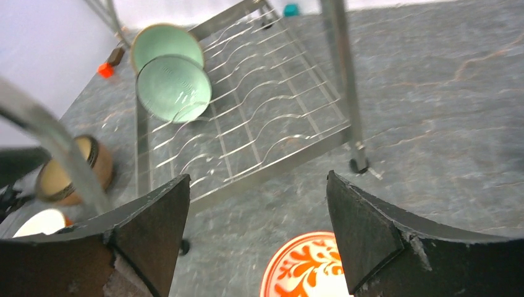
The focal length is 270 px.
Say whether the arm needs to shift left or right to align with the brown bowl near (55, 189). Format: JSON
=> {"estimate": "left"}
how far left or right do the fingers have to go to be in line with the red-orange leaf-patterned bowl near (304, 272)
Use cm. Format: JSON Positive means right.
=> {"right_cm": 4.8}
Teleop check — nudging the hand 20 centimetres forward, would it still be short of the brown bowl near (55, 189)? Format: JSON
=> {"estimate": false}
